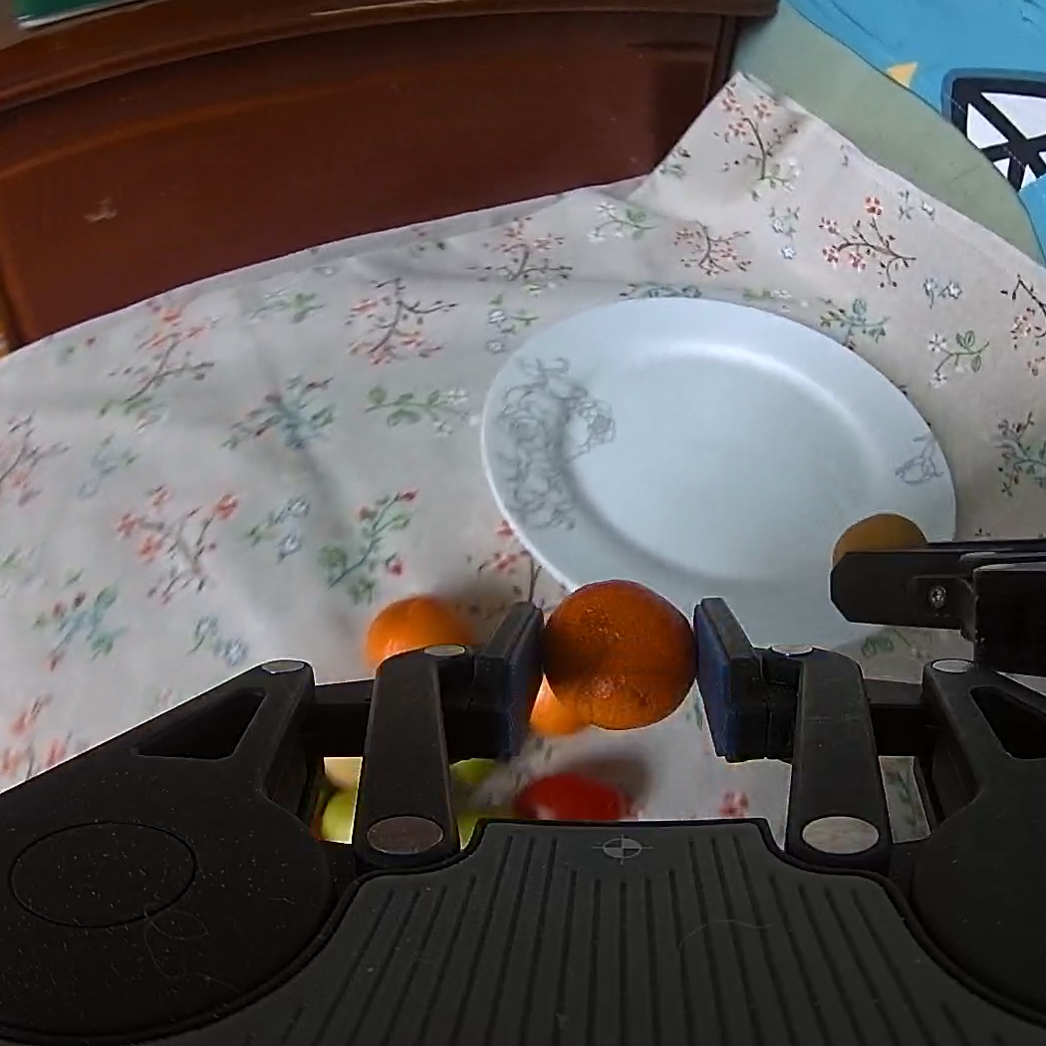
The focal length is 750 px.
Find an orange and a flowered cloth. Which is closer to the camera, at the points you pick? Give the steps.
Orange: pixel (620, 648), depth ≈ 13.6 cm
Flowered cloth: pixel (193, 486), depth ≈ 26.6 cm
Compare the depths: 13.6 < 26.6
Closer to the camera: orange
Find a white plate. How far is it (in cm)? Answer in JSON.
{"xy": [697, 449], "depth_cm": 31.9}
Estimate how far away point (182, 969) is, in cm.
3.8
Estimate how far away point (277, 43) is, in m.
0.279
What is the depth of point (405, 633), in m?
0.214
